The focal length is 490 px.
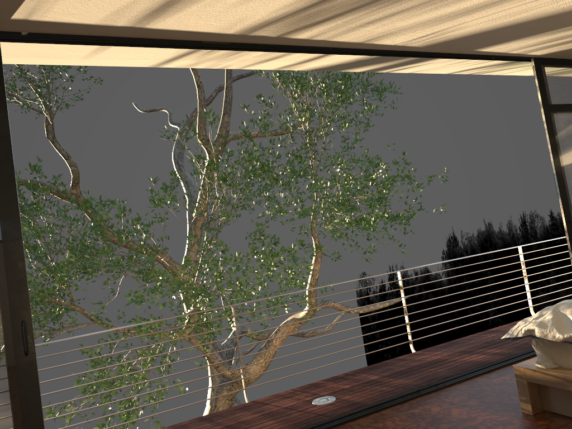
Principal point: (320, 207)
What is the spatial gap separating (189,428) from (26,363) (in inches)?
55.8

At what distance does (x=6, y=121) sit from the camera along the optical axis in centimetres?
253

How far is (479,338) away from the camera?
4.74m

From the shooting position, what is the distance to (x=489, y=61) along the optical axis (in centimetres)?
445

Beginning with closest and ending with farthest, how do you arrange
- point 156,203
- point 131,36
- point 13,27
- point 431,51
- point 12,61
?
point 13,27 → point 131,36 → point 12,61 → point 431,51 → point 156,203

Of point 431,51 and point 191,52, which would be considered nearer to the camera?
point 191,52

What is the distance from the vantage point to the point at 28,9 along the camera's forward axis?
7.59ft

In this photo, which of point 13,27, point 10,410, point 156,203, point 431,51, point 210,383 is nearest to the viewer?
point 10,410

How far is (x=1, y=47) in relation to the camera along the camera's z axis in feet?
9.38

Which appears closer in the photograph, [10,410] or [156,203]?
[10,410]

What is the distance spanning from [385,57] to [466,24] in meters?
0.85

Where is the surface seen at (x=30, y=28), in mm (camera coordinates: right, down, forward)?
(-1509, -928, 2569)

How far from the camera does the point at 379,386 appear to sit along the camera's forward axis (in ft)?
12.3

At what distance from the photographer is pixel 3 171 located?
2.49 meters

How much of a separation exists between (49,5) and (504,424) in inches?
124

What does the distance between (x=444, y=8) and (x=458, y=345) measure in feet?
10.0

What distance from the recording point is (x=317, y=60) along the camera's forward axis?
3.84 metres

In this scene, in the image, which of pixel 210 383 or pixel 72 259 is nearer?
pixel 72 259

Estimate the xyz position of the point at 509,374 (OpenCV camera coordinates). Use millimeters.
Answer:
(1361, 1206, 3556)

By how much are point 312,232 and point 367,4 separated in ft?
22.6

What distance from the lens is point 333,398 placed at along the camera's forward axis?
3614 millimetres

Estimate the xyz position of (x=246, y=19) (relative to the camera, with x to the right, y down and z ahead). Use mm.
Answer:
(-409, -1031, 2718)

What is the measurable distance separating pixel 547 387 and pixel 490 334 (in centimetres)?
208
